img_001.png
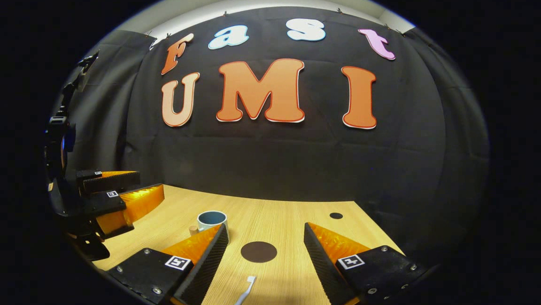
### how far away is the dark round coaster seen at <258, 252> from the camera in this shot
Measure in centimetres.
Approximately 28.1 cm.

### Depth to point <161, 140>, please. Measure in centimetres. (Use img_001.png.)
It's 72.2 cm away.

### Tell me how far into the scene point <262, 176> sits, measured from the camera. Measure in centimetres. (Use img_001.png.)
62.9 cm from the camera.

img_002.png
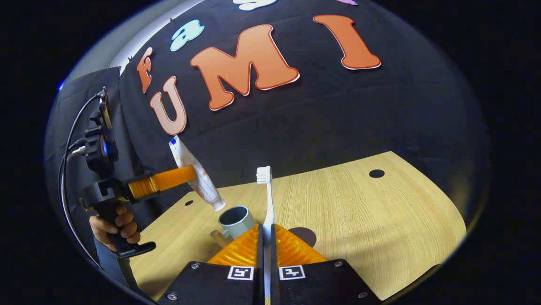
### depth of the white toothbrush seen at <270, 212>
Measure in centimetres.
Estimated at 14.9 cm.

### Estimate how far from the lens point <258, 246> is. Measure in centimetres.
The depth is 9.3 cm.

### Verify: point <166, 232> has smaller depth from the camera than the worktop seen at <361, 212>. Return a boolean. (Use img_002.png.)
false

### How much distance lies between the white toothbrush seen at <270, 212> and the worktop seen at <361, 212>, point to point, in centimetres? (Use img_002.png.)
Best guess: 24.8 cm.

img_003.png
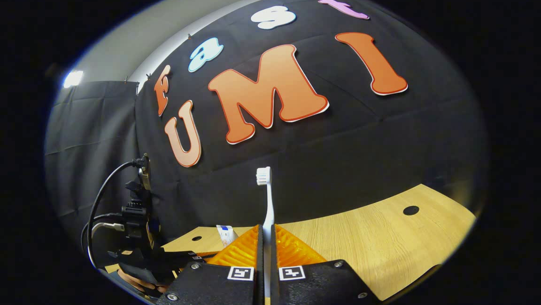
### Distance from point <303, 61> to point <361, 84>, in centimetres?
About 19.0 cm.

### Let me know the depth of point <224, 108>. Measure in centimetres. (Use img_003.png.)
The camera is 50.9 cm from point <224, 108>.

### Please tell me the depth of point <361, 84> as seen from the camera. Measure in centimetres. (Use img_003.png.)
Point <361, 84> sits about 33.3 cm away.

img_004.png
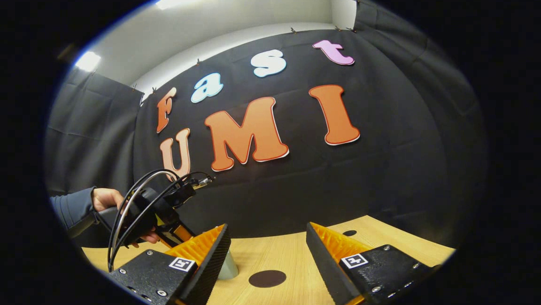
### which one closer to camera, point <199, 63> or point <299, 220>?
Closer: point <299, 220>

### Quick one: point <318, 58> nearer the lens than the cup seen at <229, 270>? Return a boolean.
false

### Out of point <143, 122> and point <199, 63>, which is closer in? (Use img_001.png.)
Point <199, 63> is the nearer one.

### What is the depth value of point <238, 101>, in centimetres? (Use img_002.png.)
51.3 cm.

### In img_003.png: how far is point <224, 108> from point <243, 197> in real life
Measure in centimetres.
Around 39.3 cm, point to point.

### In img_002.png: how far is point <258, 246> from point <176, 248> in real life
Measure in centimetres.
About 40.4 cm, straight-line.

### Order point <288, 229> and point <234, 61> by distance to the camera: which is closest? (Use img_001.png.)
Point <288, 229> sits closer.

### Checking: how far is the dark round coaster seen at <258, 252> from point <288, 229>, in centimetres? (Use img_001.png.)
It's about 13.8 cm.

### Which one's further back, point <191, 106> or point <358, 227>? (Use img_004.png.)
Point <191, 106>, by depth.

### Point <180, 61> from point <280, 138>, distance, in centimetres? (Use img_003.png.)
About 78.6 cm, straight-line.

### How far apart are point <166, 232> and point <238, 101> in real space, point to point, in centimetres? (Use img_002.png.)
They're about 62.2 cm apart.

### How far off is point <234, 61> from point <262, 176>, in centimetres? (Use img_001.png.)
About 59.4 cm apart.

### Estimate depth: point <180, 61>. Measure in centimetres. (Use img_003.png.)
58.7 cm, roughly.

